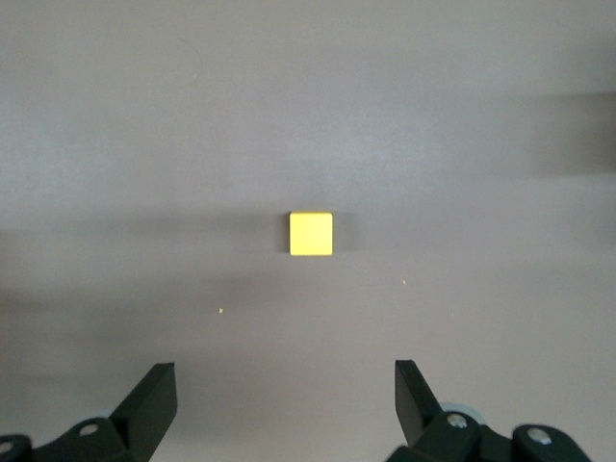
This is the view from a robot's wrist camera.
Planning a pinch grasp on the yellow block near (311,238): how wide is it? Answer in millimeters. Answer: Maybe 49 millimeters.
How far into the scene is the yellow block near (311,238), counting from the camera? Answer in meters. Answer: 0.436 meters, roughly.
